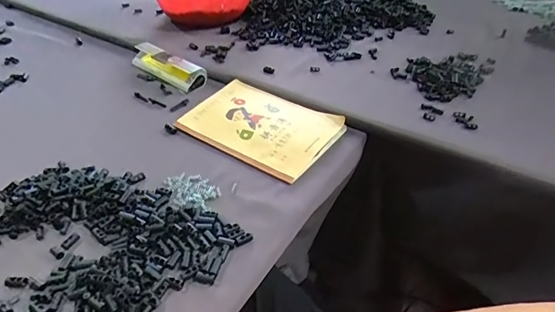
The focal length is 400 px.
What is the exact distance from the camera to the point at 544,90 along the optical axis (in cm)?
76.4

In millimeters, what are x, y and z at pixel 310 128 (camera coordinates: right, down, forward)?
(47, -39, 571)

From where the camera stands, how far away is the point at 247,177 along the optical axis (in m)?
0.512

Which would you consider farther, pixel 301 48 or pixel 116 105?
pixel 301 48

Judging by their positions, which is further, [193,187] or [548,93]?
[548,93]

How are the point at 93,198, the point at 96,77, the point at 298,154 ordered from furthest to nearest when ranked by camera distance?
the point at 96,77
the point at 298,154
the point at 93,198

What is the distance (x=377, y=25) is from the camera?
848 millimetres

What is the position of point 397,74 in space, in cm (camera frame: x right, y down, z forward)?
(20.7, -14.1, 69.7)

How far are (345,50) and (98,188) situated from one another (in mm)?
500

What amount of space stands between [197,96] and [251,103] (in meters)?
0.099

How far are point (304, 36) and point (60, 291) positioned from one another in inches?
23.89

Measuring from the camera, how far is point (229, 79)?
2.270ft

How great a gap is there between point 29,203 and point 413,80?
585 mm

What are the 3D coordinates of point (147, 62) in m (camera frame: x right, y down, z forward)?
(-0.234, -0.170, 0.727)

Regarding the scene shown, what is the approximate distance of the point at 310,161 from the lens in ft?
1.734

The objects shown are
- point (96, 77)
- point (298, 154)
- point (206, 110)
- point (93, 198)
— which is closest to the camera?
point (93, 198)

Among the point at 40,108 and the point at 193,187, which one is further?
the point at 40,108

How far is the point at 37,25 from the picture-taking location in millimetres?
888

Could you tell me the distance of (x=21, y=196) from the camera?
0.458m

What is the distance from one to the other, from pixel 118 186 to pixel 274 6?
0.551 m

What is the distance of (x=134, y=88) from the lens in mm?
684

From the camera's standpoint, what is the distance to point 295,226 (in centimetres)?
44.9

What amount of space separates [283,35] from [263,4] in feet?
0.391
